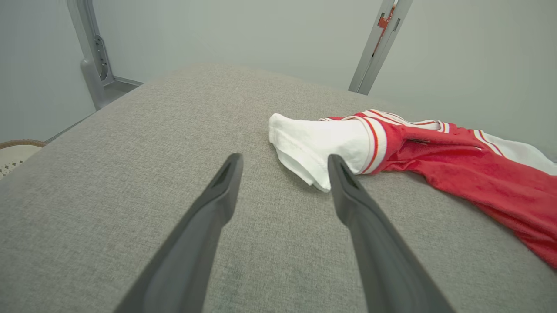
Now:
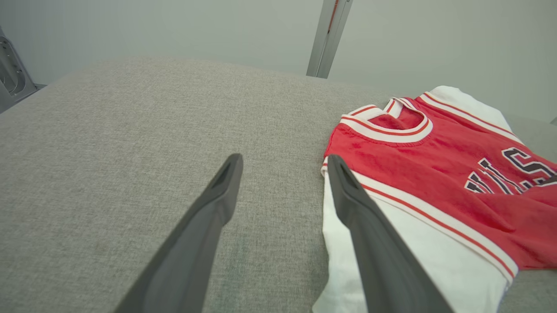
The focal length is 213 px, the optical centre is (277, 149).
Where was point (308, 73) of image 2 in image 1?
[350, 89]
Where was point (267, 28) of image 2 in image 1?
[318, 48]
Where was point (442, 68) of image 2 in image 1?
[481, 97]
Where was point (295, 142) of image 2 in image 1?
hidden
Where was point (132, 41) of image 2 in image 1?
[201, 50]
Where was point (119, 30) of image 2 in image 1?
[192, 39]
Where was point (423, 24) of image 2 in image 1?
[464, 55]
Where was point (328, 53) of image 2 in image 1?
[371, 74]
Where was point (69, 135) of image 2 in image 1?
[190, 115]
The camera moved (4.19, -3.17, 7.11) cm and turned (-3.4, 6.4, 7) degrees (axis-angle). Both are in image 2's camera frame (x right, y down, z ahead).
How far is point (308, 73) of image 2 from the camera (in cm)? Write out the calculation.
Same point in image 1: (350, 89)
Lens distortion: small
Without the rotation = (350, 89) rotated by (3.4, -6.4, -7) degrees = (317, 70)
Shift in x = 317 − 308 = 9 px, too small to triangulate
Depth by eye ≈ 68.8 cm
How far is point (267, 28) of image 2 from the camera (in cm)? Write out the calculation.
Same point in image 1: (318, 48)
Lens distortion: small
Without the rotation = (318, 48) rotated by (3.4, -6.4, -7) degrees = (281, 30)
Shift in x = 281 − 267 = 14 px
Pixels from centre = 281 − 277 = 4 px
Depth = (focal length × move right − pixels from centre × move ahead) / shift = (213 × 4.19 − 4 × 7.11) / 14 = (892.47 − 28.44) / 14 = 864.03 / 14 = 61.7 cm
